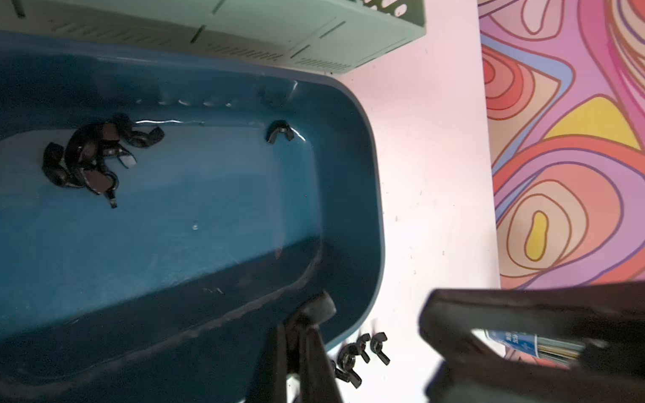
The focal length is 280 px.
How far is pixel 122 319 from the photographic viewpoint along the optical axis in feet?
0.52

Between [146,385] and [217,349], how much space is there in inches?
1.70

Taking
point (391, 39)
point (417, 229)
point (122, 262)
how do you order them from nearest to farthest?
point (122, 262) < point (391, 39) < point (417, 229)

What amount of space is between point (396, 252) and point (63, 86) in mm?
330

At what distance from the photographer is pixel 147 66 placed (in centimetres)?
11.4

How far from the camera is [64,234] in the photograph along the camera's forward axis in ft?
0.46

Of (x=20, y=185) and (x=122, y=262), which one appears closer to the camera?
(x=20, y=185)

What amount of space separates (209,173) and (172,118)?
4.2cm

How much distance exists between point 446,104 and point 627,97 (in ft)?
0.93

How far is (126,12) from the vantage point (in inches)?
4.91

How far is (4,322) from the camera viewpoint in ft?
0.41

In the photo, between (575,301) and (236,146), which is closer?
(575,301)

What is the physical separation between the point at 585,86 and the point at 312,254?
1.817 ft

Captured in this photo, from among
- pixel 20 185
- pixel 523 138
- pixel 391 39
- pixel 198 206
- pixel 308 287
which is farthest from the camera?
pixel 523 138

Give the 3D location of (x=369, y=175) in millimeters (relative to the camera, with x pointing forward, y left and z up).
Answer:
(226, -36, 20)

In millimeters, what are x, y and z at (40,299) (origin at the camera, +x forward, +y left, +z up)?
(134, 145, -47)

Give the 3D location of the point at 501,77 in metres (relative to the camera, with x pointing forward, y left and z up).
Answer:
(0.584, -0.350, 0.231)

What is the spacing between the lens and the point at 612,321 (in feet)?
0.34

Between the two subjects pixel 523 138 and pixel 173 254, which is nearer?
pixel 173 254

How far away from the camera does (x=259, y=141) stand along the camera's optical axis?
219 millimetres

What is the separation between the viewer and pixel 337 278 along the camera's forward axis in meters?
0.25

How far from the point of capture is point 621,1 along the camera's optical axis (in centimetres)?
45.9

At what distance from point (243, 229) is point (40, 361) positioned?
127 mm
